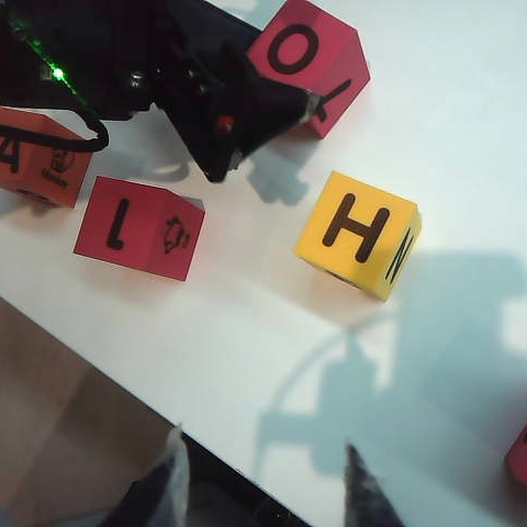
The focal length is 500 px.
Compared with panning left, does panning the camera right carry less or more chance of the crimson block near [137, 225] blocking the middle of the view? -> Less.
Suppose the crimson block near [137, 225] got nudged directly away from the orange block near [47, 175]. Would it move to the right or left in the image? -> Right.
